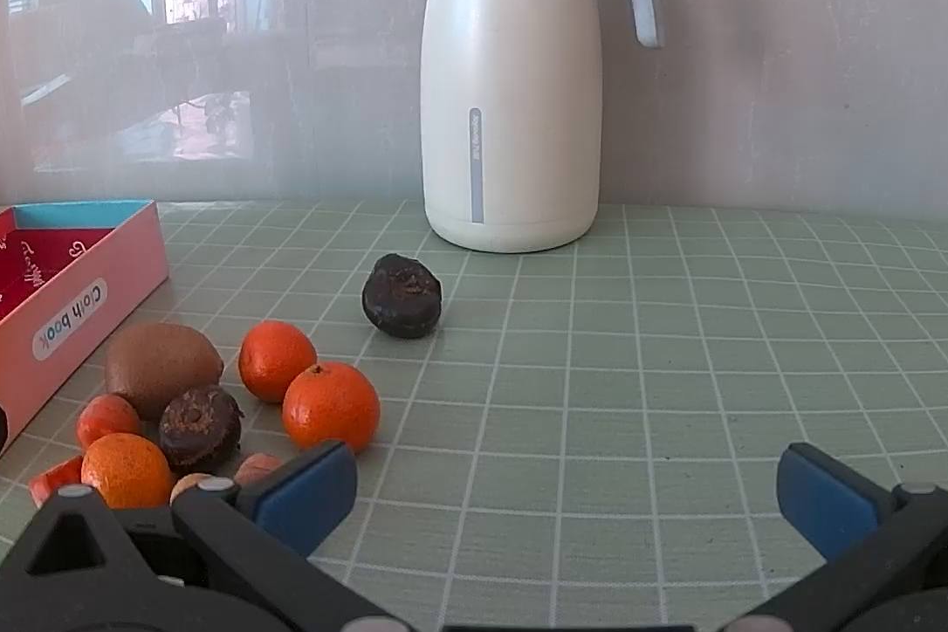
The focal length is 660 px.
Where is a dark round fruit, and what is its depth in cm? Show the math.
Position in the image: (401, 298)
Edges: (367, 280), (439, 314)
Span in the image = √((439 - 367)² + (314 - 280)²) = 80 px
Real span ≈ 4.5 cm
Distance from the camera = focal length · real span / span in the image = 660 · 4.5 / 80 = 37.1 cm
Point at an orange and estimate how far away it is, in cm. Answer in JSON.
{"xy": [126, 467], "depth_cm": 20.3}
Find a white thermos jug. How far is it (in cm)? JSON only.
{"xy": [513, 58], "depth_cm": 39.5}
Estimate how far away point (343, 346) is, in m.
0.34
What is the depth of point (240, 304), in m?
0.38
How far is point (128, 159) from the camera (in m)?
0.57
